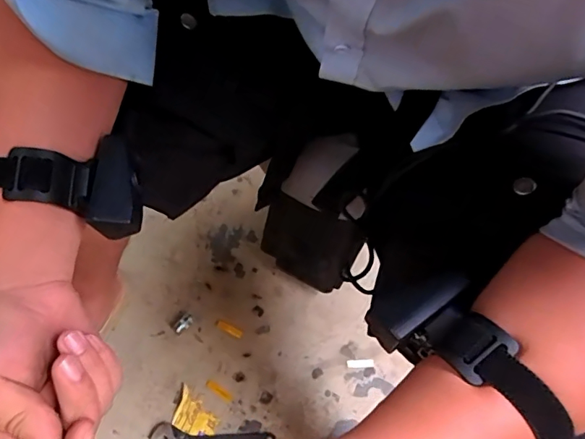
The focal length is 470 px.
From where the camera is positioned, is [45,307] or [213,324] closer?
[45,307]

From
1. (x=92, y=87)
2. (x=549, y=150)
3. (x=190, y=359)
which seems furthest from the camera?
(x=190, y=359)

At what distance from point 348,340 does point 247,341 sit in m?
0.19

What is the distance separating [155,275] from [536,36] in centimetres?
79.9

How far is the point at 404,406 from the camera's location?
10.72 inches

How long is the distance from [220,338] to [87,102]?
0.61m

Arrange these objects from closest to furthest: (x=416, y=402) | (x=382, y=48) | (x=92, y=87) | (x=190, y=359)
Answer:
(x=416, y=402) < (x=382, y=48) < (x=92, y=87) < (x=190, y=359)

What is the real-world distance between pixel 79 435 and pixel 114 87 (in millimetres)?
247

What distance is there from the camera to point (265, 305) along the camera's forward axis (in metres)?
0.91

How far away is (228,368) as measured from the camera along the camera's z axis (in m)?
0.83

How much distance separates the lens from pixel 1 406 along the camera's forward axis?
23.3cm

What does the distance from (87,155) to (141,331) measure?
0.57 meters

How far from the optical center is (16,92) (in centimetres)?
30.1

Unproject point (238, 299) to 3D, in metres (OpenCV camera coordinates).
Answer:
(-0.105, 0.154, 0.907)

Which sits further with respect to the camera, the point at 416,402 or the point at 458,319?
the point at 458,319

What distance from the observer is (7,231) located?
0.930ft

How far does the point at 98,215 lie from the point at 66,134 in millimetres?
74

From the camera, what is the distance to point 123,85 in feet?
1.19

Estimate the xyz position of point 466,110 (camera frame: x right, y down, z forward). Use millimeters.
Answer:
(146, -92, 417)

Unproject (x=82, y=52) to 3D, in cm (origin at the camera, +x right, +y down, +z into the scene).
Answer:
(-15.2, -12.1, 32.8)

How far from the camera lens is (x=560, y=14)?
22.0 cm

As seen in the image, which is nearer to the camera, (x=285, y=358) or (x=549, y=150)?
(x=549, y=150)

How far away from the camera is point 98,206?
0.30 m
